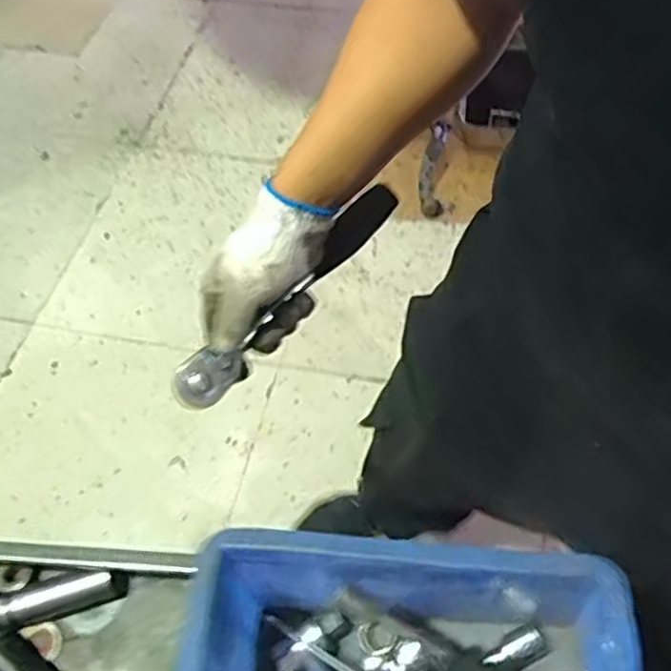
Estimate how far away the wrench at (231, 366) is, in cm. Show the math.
Opposite edges: (179, 403), (396, 196)
Physical span across the view ~ 24.9 cm
Span in pixels = sqrt((396 - 179)**2 + (403 - 196)**2) = 300 px
Focal length ~ 680 px
Distance = focal length * physical span / span in pixels = 680 * 24.9 / 300 = 56.4 cm
